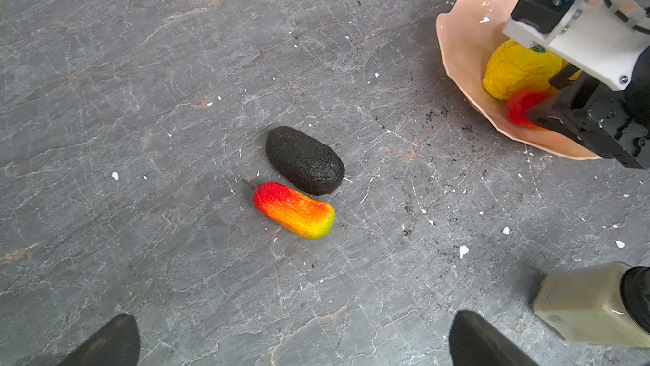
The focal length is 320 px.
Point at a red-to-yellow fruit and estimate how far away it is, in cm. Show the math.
Location: (307, 216)
Opposite edges: (253, 194), (331, 227)
Apparent span = √((331 - 253)² + (227 - 194)²) = 85 px
Actual span ≈ 8.2 cm
Depth = focal length · actual span / apparent span = 320 · 8.2 / 85 = 30.9 cm
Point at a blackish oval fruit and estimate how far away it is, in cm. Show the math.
Location: (307, 162)
Opposite edges: (266, 142), (341, 182)
Apparent span = √((341 - 266)² + (182 - 142)²) = 85 px
Actual span ≈ 8.8 cm
Depth = focal length · actual span / apparent span = 320 · 8.8 / 85 = 33.1 cm
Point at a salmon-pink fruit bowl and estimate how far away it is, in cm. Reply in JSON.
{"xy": [470, 36], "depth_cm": 42.0}
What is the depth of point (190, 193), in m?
0.354
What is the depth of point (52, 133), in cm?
39.0
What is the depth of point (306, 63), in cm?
42.8
